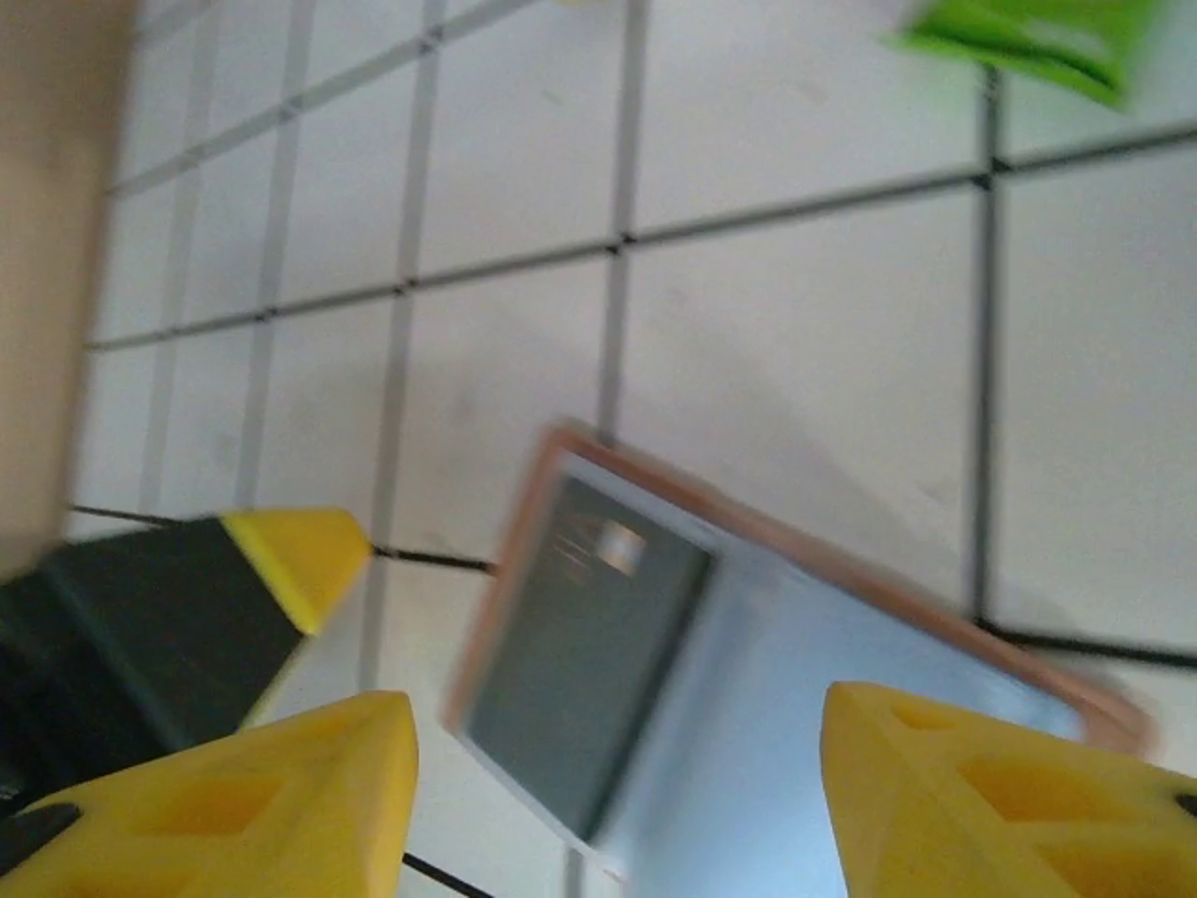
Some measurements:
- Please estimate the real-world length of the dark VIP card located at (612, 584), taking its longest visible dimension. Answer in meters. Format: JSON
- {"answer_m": 0.086}
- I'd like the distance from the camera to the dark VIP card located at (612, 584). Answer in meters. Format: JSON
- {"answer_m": 0.201}
